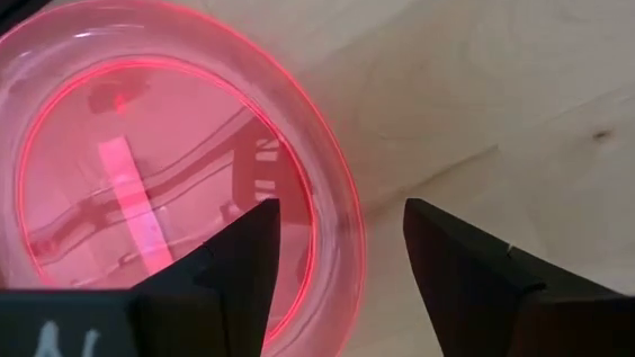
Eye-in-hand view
Question: Work out how far left or right the red-pink plate @ 116,166 is from the claw. Report lengths in mm.
Answer: 80 mm to the left

Question: Along the gripper's forward direction, how far do the fingertips have left to the red-pink plate @ 116,166, in mm?
Answer: ~25 mm

Question: In the gripper's frame of reference, is the red-pink plate @ 116,166 up or down from the jaws' axis, and how much, in mm?
Answer: 8 mm up

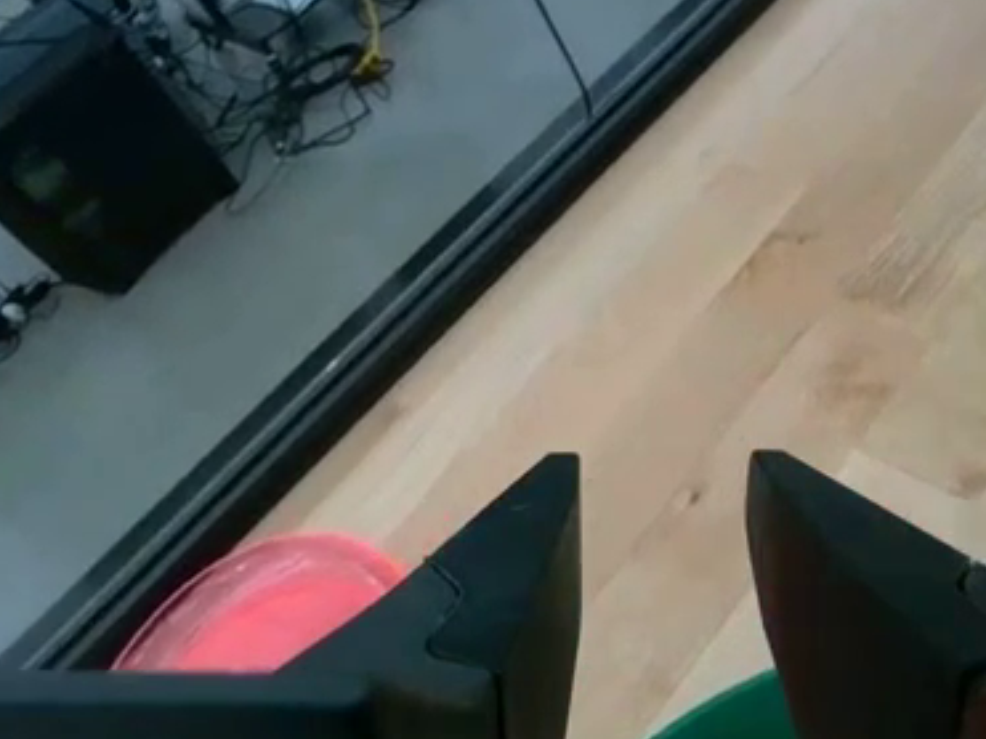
Question: Work out how far left or right the black frame rail @ 519,208 is from the claw. Report lengths in mm.
Answer: 43 mm to the left

Question: Along the gripper's forward direction, how far do the fingertips have left to the black frame rail @ 519,208, in mm?
Answer: ~360 mm

